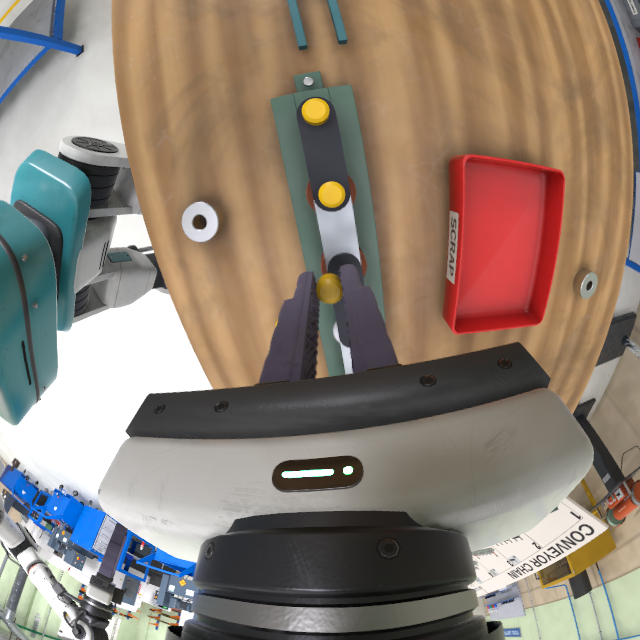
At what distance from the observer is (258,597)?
0.027 metres

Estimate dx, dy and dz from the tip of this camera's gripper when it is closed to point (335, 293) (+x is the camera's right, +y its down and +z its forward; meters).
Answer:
(0.004, 0.009, -0.011)

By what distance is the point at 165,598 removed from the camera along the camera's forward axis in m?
1.942

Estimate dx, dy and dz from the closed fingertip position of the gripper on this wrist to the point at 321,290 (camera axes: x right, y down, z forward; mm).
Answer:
(-6, 7, -12)

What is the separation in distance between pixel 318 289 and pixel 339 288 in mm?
15

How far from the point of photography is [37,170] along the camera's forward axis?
236 mm

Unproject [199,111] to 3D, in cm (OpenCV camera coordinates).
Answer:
(-11.4, -19.8, 20.0)

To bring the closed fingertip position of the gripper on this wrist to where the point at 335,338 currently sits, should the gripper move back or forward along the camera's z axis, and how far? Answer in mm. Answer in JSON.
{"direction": "forward", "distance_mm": 66}

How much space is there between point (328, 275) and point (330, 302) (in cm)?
1.9

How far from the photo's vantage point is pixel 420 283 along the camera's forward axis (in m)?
0.285

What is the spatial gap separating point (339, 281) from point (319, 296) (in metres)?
0.017

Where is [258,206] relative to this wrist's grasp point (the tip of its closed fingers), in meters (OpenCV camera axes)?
(-0.065, -0.081, 0.043)

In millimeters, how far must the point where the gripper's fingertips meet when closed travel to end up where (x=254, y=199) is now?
118

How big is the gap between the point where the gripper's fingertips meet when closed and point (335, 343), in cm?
11.1

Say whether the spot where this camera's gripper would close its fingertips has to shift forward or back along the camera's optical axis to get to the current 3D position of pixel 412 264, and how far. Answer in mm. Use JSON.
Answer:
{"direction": "forward", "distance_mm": 69}

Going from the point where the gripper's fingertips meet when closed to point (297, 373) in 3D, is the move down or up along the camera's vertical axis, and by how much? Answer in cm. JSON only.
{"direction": "down", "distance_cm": 4.7}

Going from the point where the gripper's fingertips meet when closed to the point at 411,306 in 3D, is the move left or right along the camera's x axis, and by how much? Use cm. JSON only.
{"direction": "right", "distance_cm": 9.3}

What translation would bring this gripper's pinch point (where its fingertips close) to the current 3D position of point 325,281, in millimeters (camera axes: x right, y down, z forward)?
(-3, 1, -14)

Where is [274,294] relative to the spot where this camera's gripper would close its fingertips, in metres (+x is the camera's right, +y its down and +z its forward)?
(-0.055, 0.000, 0.087)

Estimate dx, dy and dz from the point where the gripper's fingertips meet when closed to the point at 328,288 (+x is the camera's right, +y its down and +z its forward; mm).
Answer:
(-1, 5, -13)
